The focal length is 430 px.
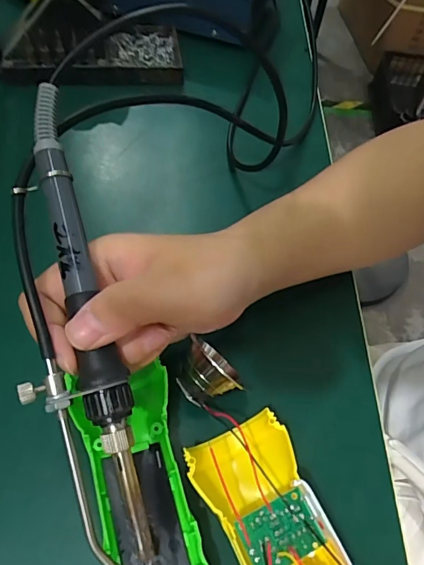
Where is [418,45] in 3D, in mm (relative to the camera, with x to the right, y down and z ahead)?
(763, -875, 1653)

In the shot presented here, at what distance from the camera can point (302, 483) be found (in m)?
0.203

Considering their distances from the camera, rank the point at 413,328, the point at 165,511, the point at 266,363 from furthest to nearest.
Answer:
1. the point at 413,328
2. the point at 266,363
3. the point at 165,511

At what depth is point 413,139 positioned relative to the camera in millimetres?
307

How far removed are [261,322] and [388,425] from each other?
0.145 meters

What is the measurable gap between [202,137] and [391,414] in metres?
0.270

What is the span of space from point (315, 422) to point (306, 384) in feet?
0.077

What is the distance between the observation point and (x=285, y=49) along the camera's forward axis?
479 mm

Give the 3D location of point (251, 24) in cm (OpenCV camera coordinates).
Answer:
(3.9, -26.2, 45.0)

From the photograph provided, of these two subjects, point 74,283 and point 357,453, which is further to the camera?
point 357,453

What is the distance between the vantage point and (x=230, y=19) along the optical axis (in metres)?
0.444

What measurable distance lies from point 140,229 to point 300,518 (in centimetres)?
24.8

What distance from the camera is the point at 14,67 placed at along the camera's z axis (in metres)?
0.387

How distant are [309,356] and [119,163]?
0.732 feet

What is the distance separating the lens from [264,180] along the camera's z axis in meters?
0.353

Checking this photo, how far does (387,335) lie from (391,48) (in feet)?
3.843

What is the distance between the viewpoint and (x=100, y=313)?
6.46 inches

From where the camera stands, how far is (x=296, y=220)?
25.3 cm

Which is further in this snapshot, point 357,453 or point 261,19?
point 261,19

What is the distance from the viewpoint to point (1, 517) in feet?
0.683

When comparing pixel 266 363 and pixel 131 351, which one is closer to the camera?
pixel 131 351

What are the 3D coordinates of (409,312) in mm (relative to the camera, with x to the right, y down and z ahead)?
(526, 81, 1169)

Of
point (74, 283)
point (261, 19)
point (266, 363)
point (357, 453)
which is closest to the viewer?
point (74, 283)
